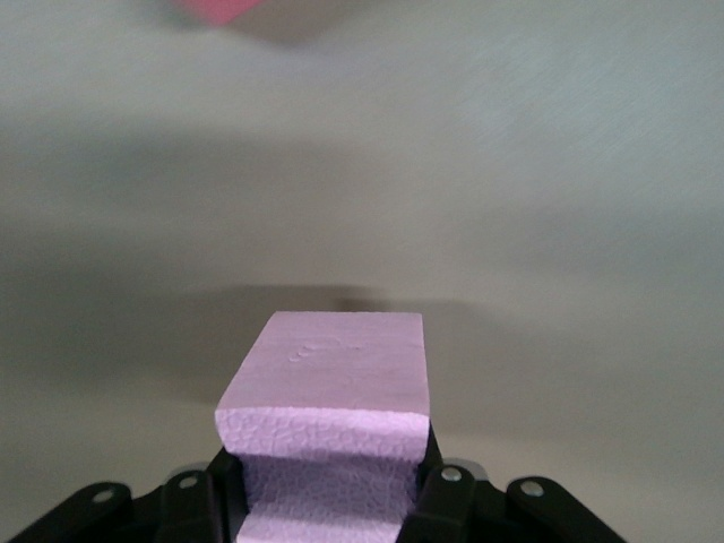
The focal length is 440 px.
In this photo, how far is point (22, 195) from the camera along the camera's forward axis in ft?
0.669

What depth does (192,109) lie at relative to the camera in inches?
7.56

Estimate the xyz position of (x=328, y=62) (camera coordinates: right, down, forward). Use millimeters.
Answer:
(-15, -90, 186)

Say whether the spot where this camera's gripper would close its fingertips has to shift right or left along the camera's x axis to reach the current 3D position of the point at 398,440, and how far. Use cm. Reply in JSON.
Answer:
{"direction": "right", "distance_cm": 2.0}

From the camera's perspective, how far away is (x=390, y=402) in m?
0.118

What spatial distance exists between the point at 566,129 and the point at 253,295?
0.164m

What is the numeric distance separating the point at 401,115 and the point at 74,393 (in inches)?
8.82

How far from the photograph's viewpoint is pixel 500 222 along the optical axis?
0.204 meters

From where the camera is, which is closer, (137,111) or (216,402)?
(137,111)

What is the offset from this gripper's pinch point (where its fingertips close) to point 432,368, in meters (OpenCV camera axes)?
(0.046, -0.010, 0.064)

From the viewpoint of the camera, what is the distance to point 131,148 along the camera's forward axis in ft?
0.647

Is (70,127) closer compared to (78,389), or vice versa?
(70,127)

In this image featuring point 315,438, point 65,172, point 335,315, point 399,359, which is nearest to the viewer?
point 315,438

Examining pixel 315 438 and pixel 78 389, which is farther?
pixel 78 389

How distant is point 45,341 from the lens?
0.226 meters

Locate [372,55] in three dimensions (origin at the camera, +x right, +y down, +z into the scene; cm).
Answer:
(0.3, -9.2, 18.5)

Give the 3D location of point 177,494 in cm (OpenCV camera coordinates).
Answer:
(-4.6, 5.5, 10.7)

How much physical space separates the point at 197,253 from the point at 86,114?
77 mm

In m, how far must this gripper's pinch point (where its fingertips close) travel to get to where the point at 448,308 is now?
0.086

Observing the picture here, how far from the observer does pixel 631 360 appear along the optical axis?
0.225m

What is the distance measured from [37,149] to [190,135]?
7.1 cm

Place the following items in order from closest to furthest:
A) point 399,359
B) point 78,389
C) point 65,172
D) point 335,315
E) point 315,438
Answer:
point 315,438, point 399,359, point 335,315, point 65,172, point 78,389

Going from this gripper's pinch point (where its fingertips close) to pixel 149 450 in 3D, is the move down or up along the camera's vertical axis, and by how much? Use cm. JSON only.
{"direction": "down", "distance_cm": 4.1}

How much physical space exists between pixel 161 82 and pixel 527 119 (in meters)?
0.161

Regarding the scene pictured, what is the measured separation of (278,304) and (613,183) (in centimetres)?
16.8

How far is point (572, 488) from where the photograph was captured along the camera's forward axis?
25.0 cm

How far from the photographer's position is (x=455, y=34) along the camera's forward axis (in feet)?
0.596
